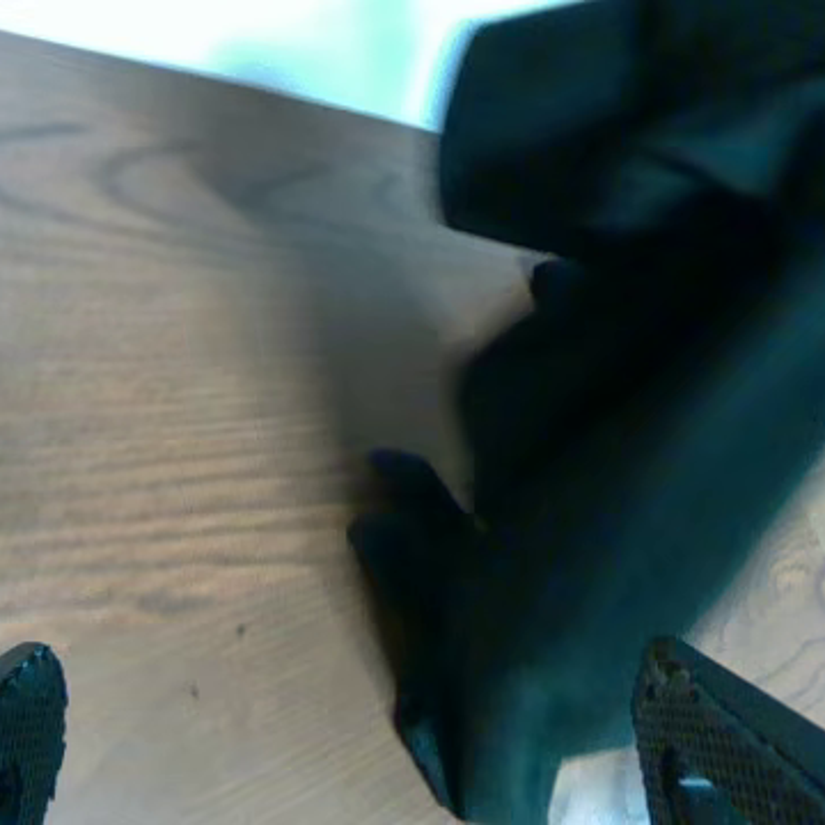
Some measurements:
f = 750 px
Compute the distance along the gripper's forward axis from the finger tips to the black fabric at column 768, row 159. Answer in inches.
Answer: Roughly 7.8 in.
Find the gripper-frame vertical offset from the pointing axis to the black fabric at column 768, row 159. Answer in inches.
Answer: It's 1.5 in up.
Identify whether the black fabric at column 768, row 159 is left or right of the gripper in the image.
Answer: I'm going with right.
